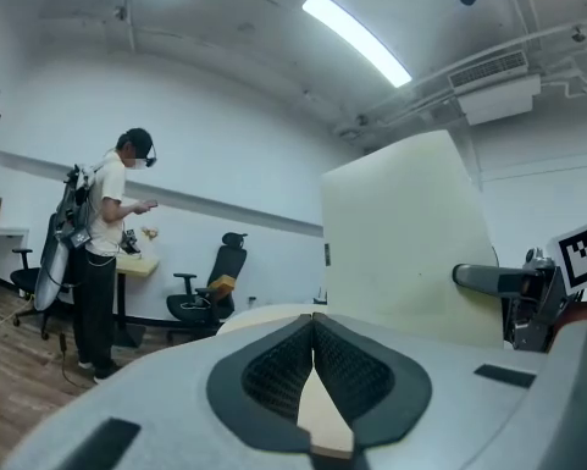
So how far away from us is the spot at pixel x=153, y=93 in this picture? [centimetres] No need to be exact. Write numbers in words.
One hundred forty-four centimetres
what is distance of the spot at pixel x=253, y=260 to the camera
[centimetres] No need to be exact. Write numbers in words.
Two hundred nineteen centimetres
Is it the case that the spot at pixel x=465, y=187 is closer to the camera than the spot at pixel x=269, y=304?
Yes
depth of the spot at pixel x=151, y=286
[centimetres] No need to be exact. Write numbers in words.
One hundred sixty-five centimetres
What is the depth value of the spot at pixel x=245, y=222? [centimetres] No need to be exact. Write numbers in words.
Two hundred fourteen centimetres
